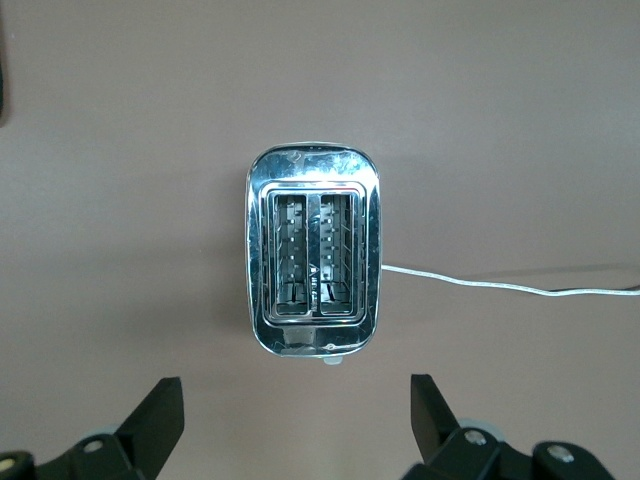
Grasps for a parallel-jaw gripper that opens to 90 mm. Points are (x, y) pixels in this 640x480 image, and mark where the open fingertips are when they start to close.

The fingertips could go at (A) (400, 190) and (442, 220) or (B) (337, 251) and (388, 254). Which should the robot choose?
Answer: B

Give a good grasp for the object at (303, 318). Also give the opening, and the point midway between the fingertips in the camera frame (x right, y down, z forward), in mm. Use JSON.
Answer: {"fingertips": [[341, 252], [383, 240]], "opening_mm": 54, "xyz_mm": [50, 6, 478]}

